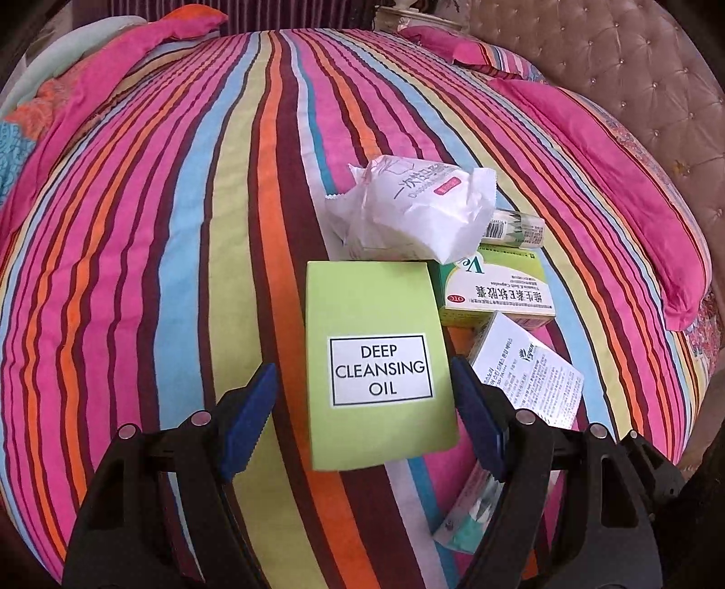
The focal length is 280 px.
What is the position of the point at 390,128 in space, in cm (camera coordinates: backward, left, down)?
(-27.1, -3.2, -18.6)

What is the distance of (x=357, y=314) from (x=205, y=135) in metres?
0.27

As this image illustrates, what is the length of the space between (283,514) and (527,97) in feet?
2.67

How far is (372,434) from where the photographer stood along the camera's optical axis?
87 mm

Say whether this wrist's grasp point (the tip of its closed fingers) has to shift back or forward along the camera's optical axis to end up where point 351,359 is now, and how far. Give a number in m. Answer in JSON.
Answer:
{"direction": "back", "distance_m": 0.031}

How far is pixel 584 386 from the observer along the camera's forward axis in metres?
0.16

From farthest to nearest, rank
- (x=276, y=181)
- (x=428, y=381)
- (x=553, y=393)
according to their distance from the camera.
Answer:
(x=276, y=181) → (x=553, y=393) → (x=428, y=381)

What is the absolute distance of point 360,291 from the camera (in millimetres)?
113

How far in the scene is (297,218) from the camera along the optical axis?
0.614 feet

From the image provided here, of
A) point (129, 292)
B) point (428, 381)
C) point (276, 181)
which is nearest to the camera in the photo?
point (428, 381)

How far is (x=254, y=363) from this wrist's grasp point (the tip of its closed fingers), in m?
0.06

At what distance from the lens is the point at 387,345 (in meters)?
0.10

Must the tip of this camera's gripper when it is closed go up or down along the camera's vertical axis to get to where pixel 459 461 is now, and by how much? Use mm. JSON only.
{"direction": "down", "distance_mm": 57}

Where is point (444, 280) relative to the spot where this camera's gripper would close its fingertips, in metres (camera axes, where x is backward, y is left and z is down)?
(-0.020, -0.046, -0.043)

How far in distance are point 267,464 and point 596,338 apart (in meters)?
0.27

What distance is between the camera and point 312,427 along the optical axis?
87 mm

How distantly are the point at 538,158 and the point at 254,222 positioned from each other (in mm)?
404

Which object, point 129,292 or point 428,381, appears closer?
point 428,381

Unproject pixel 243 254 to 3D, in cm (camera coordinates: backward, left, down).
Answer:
(-16.8, 7.7, -2.7)

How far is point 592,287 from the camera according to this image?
0.681 feet

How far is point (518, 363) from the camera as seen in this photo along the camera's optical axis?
4.99 inches

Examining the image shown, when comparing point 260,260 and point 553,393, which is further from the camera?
point 260,260

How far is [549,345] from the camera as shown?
16.8cm

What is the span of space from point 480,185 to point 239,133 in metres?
0.24

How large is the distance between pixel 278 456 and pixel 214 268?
4.69 inches

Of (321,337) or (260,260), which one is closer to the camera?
(321,337)

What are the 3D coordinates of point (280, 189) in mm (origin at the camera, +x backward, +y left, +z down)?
(-199, 63, -82)
